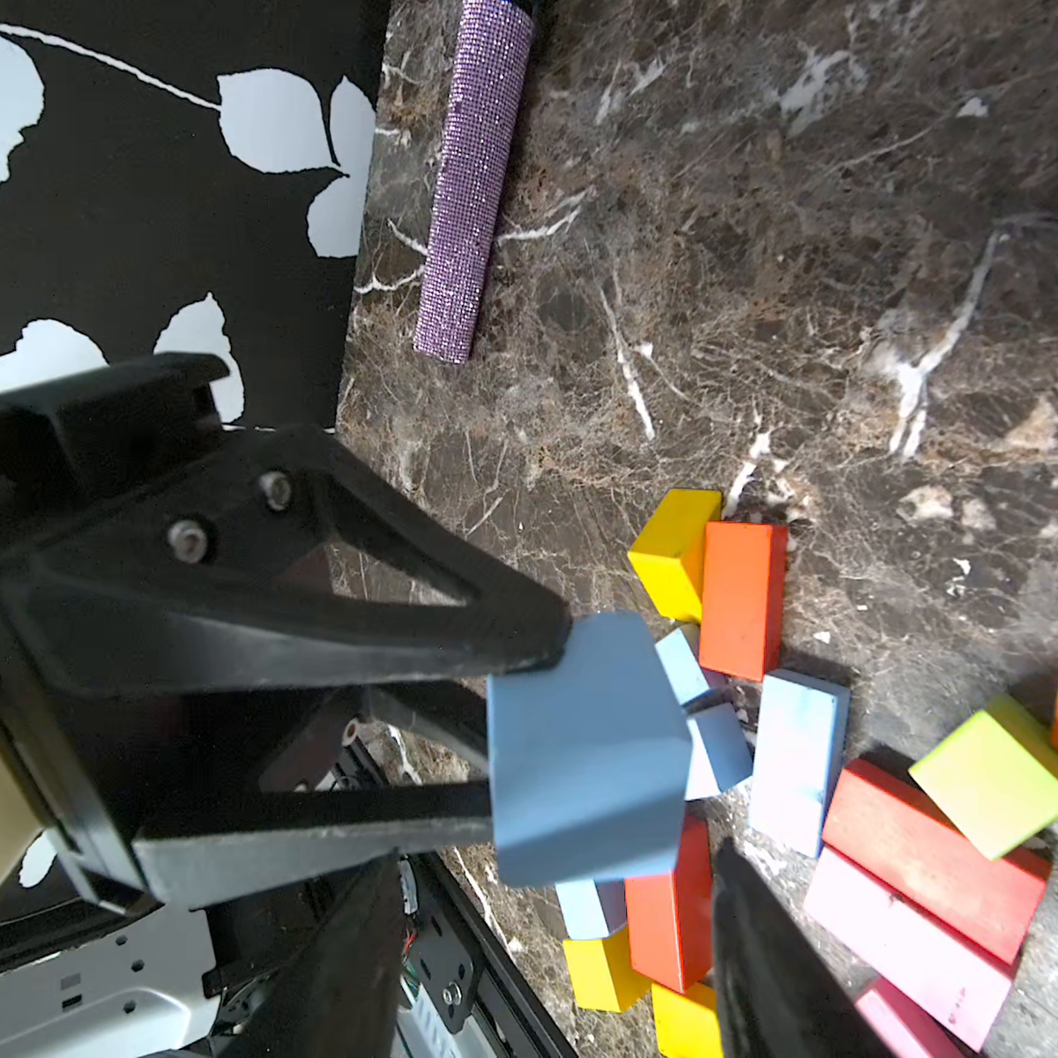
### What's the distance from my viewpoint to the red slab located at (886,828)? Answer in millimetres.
around 205mm

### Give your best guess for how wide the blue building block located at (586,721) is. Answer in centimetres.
around 2.9cm

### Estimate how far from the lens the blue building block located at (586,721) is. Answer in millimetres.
around 89mm

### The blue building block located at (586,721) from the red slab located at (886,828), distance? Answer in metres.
around 0.174m

